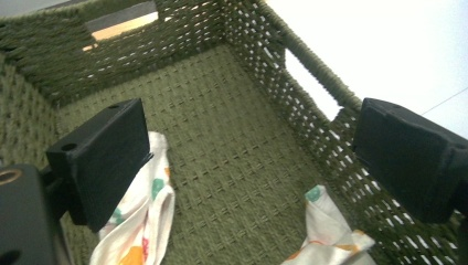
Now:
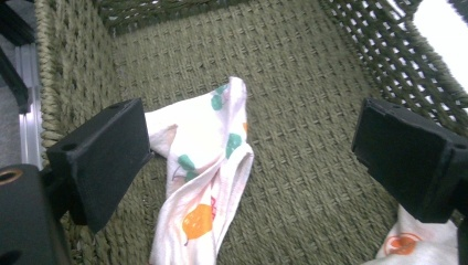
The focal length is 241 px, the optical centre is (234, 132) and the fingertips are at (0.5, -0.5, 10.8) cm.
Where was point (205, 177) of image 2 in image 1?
[133, 221]
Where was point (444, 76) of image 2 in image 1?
[312, 107]
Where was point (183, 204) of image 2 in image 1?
[115, 249]
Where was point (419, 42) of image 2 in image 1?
[292, 83]
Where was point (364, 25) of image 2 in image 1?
[263, 72]
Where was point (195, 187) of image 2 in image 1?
[125, 231]
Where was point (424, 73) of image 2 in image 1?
[303, 106]
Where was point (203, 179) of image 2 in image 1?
[132, 223]
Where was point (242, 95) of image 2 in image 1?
[160, 145]
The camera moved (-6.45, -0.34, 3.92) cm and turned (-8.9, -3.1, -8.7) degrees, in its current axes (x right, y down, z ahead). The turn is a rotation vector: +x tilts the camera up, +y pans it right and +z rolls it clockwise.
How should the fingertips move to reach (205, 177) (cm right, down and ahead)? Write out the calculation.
Match in image 1: (133, 221)
Lens distortion: small
With the camera's turn undone = (133, 221) rotated by (8.9, 3.1, 8.7) degrees = (143, 165)
Parallax in x = 143 − 205 = -62 px
Pixels from centre = 143 − 234 = -91 px
Depth = (focal length × move right − pixels from centre × move ahead) ÷ parallax = (241 × (-6.45) − (-91) × 3.92) ÷ (-62) = (-1554.45 − (-356.72)) ÷ (-62) = -1197.73 ÷ (-62) = 19.3 cm
Right of the camera = (x − centre x) × depth ÷ focal length = (205 − 234) × 19.3 ÷ 241 = -2.3 cm
Down from the camera = (y − centre y) × depth ÷ focal length = (177 − 132) × 19.3 ÷ 241 = 3.6 cm
Offset = (right, down, depth) − fingertips = (-2.3, 3.6, 19.3) − (0.5, -0.5, 10.8) = (-2.8, 4.1, 8.5) cm
Is that point where the fingertips would close? no
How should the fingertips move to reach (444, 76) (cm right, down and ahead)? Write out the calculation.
Match in image 1: (312, 107)
Lens distortion: small
With the camera's turn undone = (312, 107) rotated by (8.9, 3.1, 8.7) degrees = (335, 81)
Parallax in x = 335 − 444 = -109 px
Pixels from centre = 335 − 234 = 101 px
Depth = (focal length × move right − pixels from centre × move ahead) ÷ parallax = (241 × (-6.45) − 101 × 3.92) ÷ (-109) = (-1554.45 − 395.92) ÷ (-109) = -1950.37 ÷ (-109) = 17.9 cm
Right of the camera ≈ 15.8 cm
Down from the camera ≈ -4.2 cm
Offset = (right, down, depth) − fingertips = (15.8, -4.2, 17.9) − (0.5, -0.5, 10.8) = (15.3, -3.7, 7.1) cm
Is that point where the fingertips would close? no
